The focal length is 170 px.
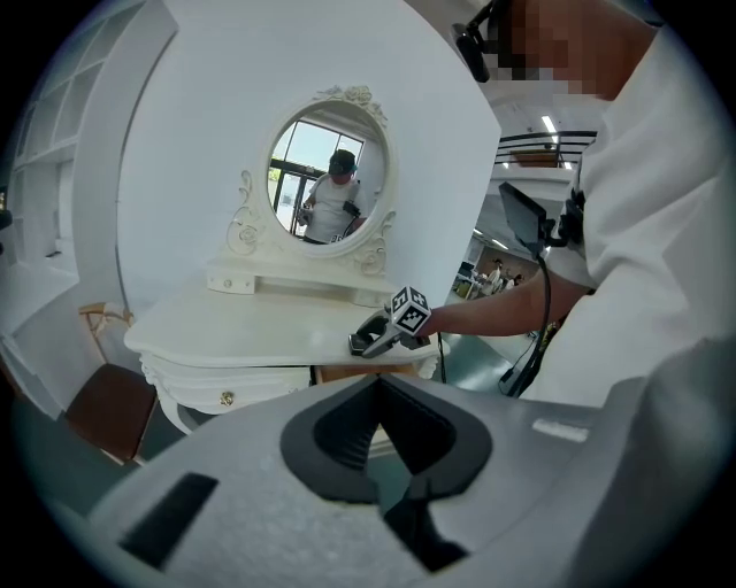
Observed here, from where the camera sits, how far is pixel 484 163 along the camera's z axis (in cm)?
82.9

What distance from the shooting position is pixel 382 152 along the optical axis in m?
0.624

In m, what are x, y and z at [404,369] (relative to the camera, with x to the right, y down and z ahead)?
(0.107, 0.259, 0.553)

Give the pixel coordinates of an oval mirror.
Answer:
(328, 173)

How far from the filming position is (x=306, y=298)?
65.0cm

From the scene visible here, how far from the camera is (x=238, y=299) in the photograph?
19.40 inches

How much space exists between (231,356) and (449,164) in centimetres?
116.9

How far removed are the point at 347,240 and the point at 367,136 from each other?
0.462 metres

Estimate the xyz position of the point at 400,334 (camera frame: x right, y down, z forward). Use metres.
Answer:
(0.065, 0.097, 0.390)

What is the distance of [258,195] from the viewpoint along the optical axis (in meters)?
0.504

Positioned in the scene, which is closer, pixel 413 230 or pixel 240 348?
pixel 240 348

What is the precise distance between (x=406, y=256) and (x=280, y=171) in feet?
2.229

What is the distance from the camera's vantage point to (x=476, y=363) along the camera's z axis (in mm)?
1983

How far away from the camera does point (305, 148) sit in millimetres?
526

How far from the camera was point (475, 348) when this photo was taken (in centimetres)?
231.4

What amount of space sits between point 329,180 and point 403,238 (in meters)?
0.422

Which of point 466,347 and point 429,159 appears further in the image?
point 466,347

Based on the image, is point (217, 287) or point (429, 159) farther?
point (429, 159)
